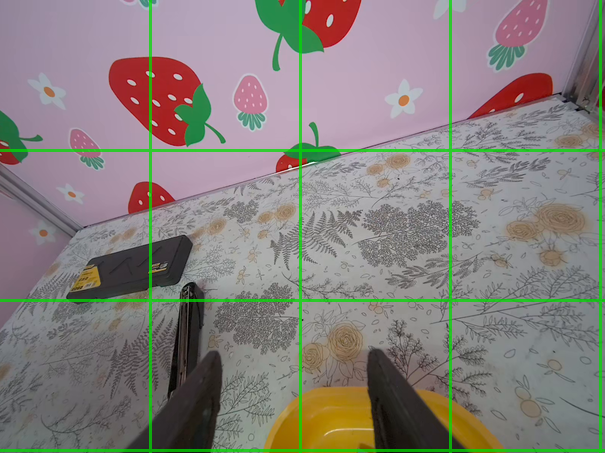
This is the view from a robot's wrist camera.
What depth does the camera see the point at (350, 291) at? Approximately 0.327 meters
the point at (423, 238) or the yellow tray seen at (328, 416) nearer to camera The yellow tray seen at (328, 416)
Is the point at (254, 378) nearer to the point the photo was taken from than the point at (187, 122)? Yes
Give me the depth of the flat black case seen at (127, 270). Approximately 0.463 meters
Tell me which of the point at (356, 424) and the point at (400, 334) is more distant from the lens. The point at (400, 334)
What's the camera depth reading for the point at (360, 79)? Approximately 0.451 meters
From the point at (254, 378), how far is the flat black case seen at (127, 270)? Approximately 0.327 meters
